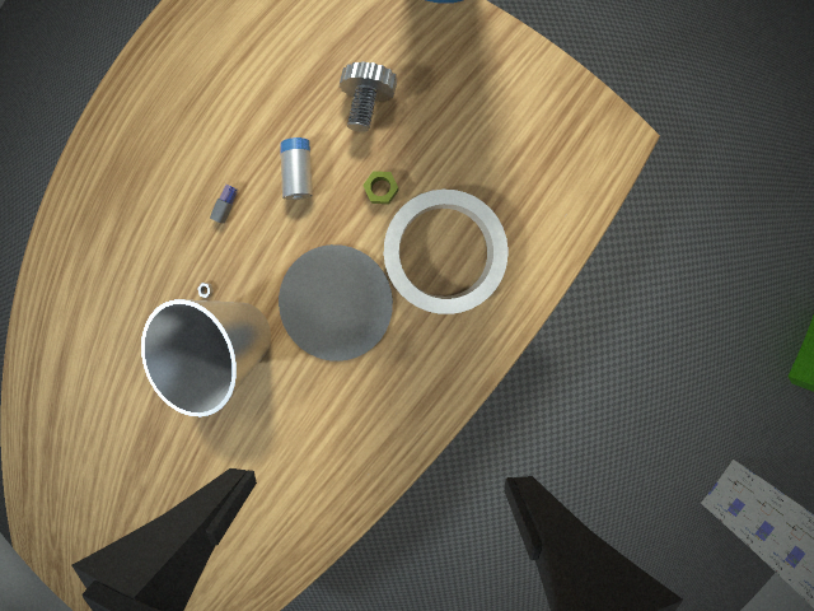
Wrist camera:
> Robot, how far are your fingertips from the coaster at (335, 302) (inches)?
8.7 inches.
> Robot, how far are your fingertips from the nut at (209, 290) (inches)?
10.9 inches.
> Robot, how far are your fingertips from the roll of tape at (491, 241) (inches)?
8.9 inches.
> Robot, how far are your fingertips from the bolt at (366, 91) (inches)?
11.1 inches.
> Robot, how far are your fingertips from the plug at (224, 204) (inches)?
11.2 inches.
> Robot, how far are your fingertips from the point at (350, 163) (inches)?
10.6 inches.
